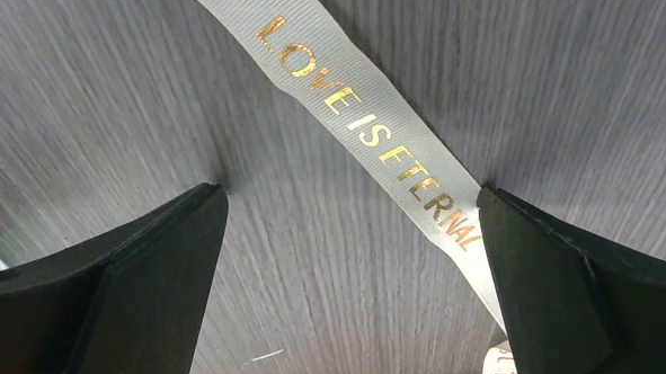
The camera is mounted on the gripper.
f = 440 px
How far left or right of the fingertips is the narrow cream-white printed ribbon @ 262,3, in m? left 0.021 m
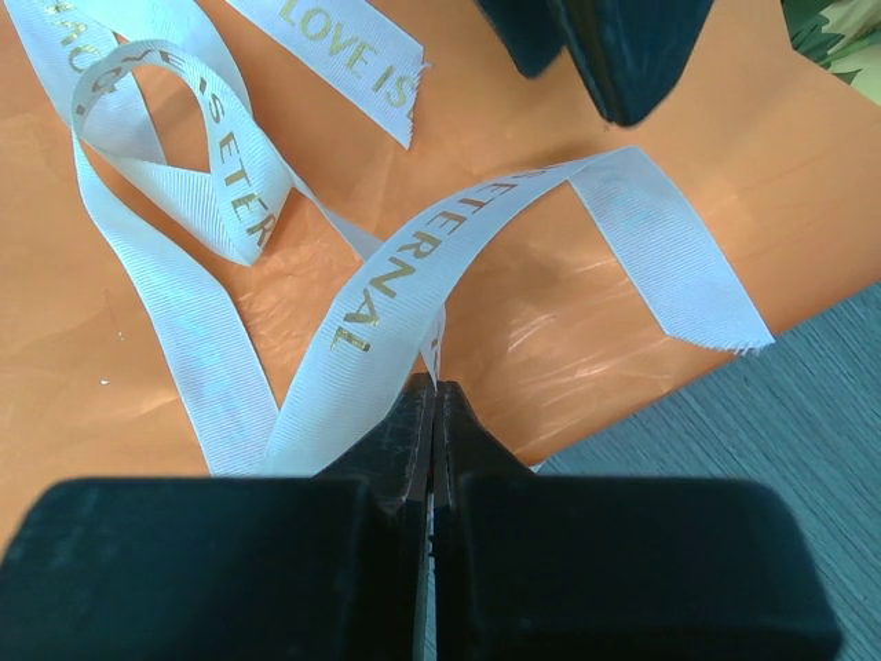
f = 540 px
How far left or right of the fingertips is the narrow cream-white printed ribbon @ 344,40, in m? left 0.027 m
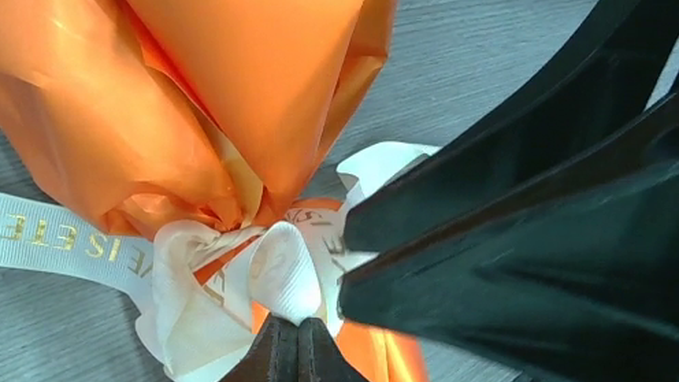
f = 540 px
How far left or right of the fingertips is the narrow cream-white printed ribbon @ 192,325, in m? left 0.030 m
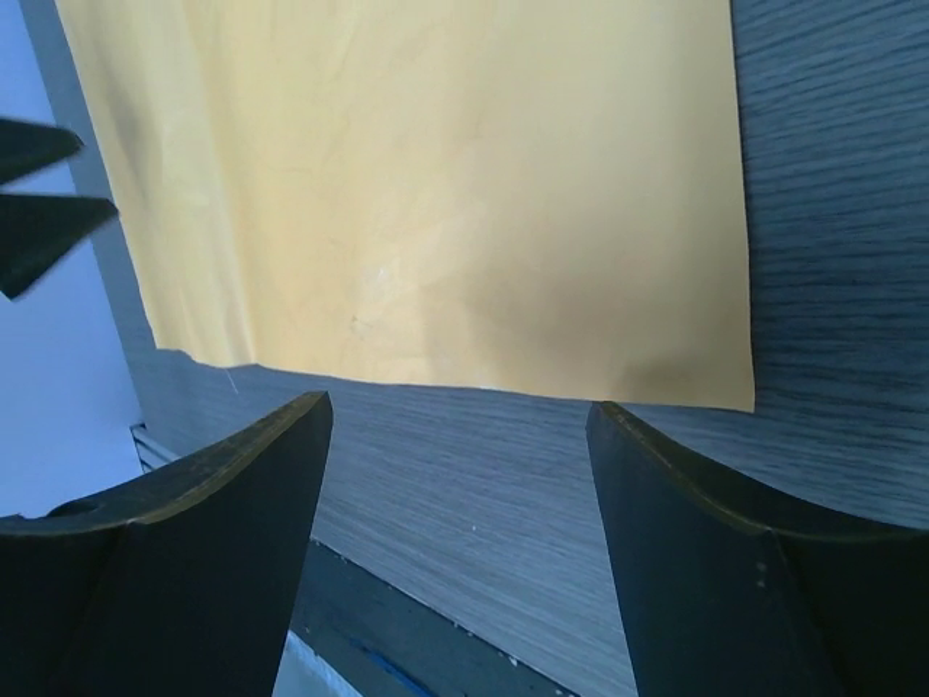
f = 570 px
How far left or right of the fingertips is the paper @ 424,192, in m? left 0.012 m
